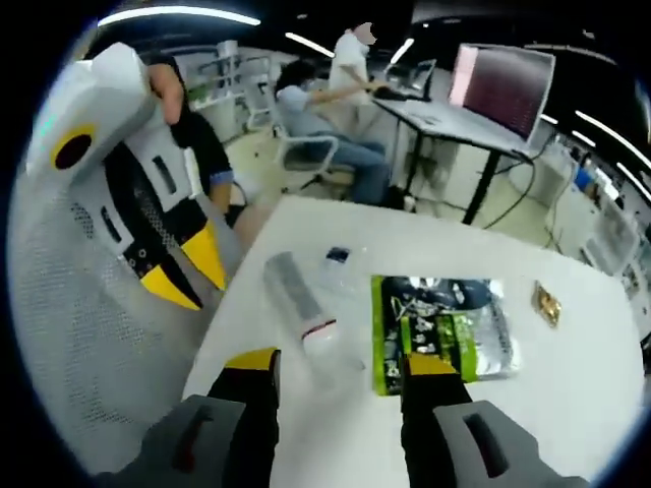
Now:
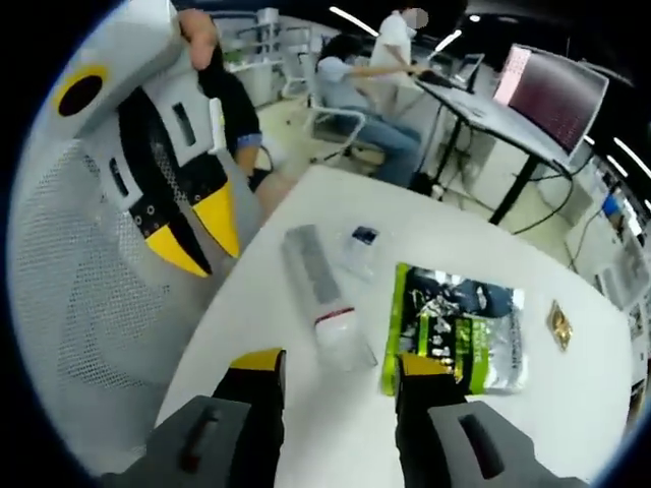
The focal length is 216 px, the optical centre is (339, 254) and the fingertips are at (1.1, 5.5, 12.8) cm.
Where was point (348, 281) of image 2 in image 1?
[327, 298]
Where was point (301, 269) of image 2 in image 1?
[283, 292]
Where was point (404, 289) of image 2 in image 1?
[381, 298]
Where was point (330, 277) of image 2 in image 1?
[310, 295]
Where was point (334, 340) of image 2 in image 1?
[321, 349]
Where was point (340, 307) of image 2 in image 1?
[323, 321]
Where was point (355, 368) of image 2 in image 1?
[344, 373]
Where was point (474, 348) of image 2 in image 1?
[459, 340]
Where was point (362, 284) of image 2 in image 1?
[340, 299]
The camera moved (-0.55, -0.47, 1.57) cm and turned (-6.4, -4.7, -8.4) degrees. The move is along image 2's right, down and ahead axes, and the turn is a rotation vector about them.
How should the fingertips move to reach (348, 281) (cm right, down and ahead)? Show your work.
Match in image 1: (327, 298)
Lens distortion: small
Without the rotation = (327, 298) rotated by (6.4, 4.7, 8.4) degrees = (340, 272)
Parallax in y = 272 − 281 = -9 px, too small to triangulate
Depth ≈ 17.8 cm
Right of the camera = (x − centre x) × depth / focal length = (348 − 339) × 17.8 / 216 = 0.7 cm
Down from the camera = (y − centre y) × depth / focal length = (281 − 254) × 17.8 / 216 = 2.2 cm
From the fingertips = (right, down, depth) − fingertips = (0.7, 2.2, 17.8) − (1.1, 5.5, 12.8) = (-0.4, -3.3, 5.0) cm
Between the fingers? no
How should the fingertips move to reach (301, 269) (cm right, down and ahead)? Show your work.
Match in image 1: (283, 292)
Lens distortion: small
Without the rotation = (283, 292) rotated by (6.4, 4.7, 8.4) degrees = (299, 260)
Parallax in y = 260 − 269 = -9 px, too small to triangulate
Depth ≈ 15.2 cm
Right of the camera = (x − centre x) × depth / focal length = (301 − 339) × 15.2 / 216 = -2.7 cm
Down from the camera = (y − centre y) × depth / focal length = (269 − 254) × 15.2 / 216 = 1.1 cm
From the fingertips = (right, down, depth) − fingertips = (-2.7, 1.1, 15.2) − (1.1, 5.5, 12.8) = (-3.8, -4.4, 2.4) cm
Between the fingers? no
